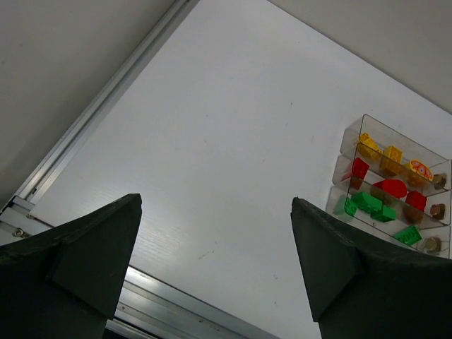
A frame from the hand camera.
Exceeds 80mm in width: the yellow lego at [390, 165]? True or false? False
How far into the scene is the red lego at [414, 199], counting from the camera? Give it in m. Approximately 0.584m
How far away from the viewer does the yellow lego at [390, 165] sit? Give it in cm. Approximately 58.7cm
